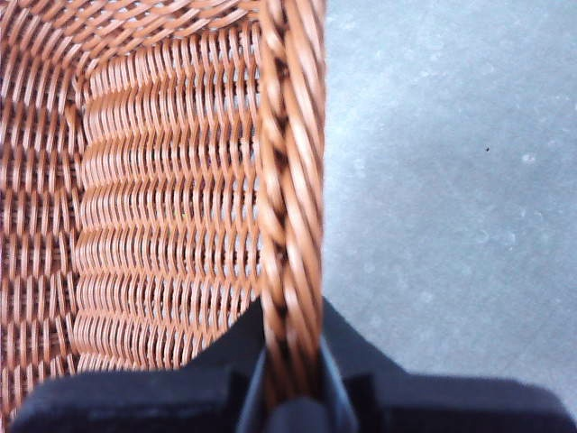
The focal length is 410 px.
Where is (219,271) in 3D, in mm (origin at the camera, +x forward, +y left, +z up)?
(188, 35, -26)

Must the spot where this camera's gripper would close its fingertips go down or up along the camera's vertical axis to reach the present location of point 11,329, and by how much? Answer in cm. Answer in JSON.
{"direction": "down", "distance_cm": 3.4}

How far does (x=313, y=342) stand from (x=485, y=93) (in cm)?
46.1

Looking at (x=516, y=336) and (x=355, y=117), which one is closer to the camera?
(x=516, y=336)

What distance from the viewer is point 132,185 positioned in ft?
0.720

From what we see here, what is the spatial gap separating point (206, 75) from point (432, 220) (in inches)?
11.86

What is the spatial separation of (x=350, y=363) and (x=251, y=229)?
10.9cm

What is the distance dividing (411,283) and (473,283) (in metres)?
0.058

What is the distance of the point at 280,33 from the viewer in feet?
0.307

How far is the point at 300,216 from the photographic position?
0.089 meters

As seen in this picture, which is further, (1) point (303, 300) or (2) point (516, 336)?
(2) point (516, 336)

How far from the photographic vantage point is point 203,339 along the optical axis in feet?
0.619

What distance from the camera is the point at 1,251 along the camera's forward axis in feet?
0.692

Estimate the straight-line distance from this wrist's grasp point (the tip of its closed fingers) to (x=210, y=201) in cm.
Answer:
7.9

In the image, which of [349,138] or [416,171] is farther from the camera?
[349,138]

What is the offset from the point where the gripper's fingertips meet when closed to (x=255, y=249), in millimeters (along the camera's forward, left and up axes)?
(46, 18, 11)

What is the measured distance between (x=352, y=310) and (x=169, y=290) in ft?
0.811

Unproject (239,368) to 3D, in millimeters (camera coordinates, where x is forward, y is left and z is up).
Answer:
(79, 11, -30)

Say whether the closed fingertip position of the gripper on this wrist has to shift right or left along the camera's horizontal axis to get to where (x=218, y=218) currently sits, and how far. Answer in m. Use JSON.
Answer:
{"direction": "left", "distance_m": 0.036}

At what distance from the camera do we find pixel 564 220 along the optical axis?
39.8cm

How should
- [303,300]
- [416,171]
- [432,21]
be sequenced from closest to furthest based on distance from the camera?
[303,300] → [416,171] → [432,21]

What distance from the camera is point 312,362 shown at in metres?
0.091

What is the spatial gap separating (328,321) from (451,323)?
0.328m

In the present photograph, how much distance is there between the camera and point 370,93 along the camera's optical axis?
19.68 inches

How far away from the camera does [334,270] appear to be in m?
0.429

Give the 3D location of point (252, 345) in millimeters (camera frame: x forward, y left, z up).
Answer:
(89, 9, -28)

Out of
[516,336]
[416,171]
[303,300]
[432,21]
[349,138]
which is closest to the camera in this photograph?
[303,300]
